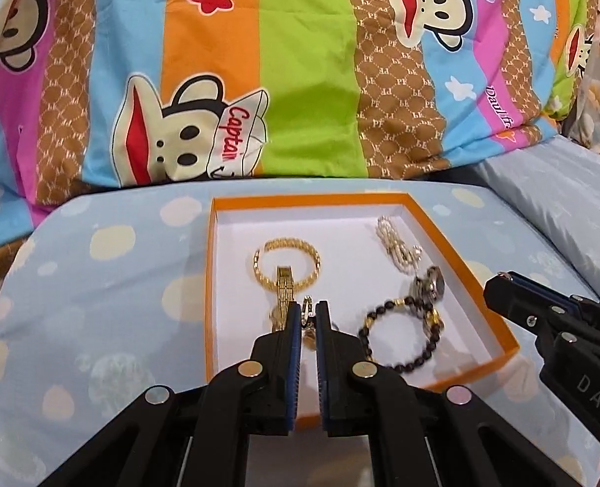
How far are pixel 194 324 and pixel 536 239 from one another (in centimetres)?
41.8

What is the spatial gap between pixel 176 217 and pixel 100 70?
250 millimetres

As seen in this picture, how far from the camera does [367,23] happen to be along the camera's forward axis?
371 millimetres

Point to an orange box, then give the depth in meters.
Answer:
(500, 345), 0.184 meters

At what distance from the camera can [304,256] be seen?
0.888ft

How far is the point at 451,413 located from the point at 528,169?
0.520 meters

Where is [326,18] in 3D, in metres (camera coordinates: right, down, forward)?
(0.038, -0.334, 0.362)

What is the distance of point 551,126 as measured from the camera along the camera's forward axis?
577mm

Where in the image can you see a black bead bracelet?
(399, 345)

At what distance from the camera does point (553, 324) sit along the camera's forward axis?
3.39 inches

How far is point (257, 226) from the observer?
0.295m

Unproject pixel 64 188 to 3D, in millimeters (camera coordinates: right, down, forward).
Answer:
(-328, -72, 324)

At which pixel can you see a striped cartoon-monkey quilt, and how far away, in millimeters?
(308,59), 366 millimeters

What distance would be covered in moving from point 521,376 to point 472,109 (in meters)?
0.454

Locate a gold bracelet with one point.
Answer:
(288, 263)

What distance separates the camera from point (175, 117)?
33.5 cm

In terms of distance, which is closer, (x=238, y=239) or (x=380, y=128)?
(x=238, y=239)

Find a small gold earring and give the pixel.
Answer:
[308, 305]

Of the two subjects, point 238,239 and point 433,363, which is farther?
point 238,239

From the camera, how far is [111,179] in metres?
0.349

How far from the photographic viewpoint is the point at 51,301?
19.5 centimetres

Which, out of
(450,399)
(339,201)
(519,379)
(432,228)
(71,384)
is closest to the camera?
(450,399)
